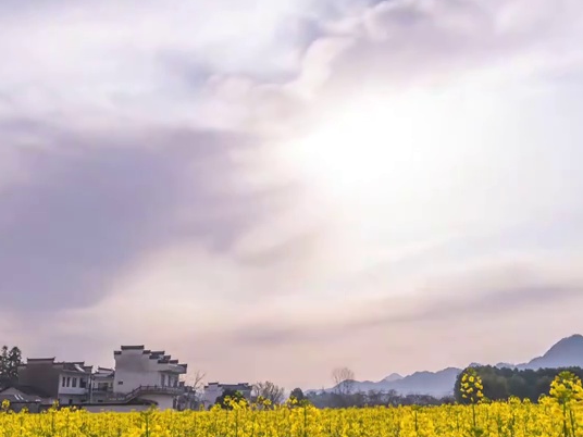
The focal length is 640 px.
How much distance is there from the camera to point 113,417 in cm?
2488

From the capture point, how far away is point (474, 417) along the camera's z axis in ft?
45.9

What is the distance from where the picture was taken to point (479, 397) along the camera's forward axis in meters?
14.6

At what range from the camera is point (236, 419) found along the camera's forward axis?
18815 mm

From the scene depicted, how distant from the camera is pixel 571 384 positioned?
7.30 m

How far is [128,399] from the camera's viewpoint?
7792 cm
